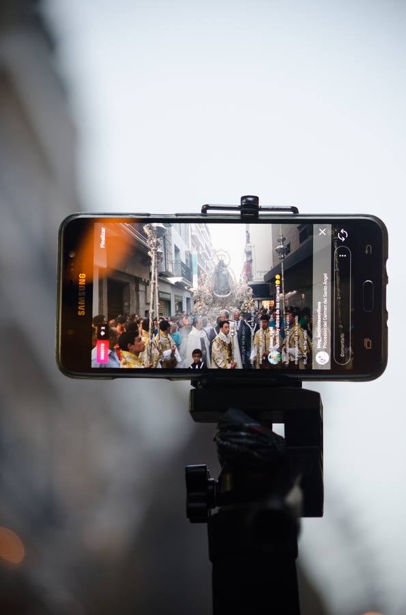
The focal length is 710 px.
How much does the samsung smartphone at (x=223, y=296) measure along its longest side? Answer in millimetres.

Roughly 152 millimetres.

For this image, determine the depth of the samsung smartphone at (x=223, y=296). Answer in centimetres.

Roughly 33.0 centimetres.

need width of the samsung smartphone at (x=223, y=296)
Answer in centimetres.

Roughly 7.4 centimetres.

